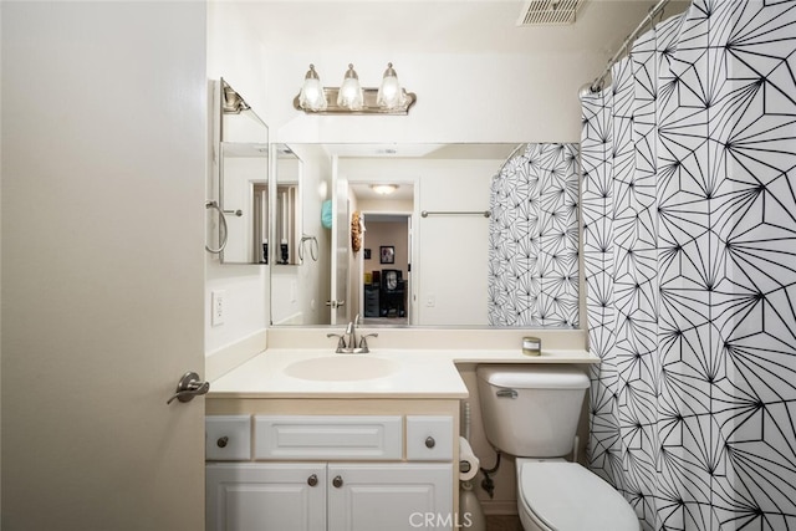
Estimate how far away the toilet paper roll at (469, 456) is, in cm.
113.9
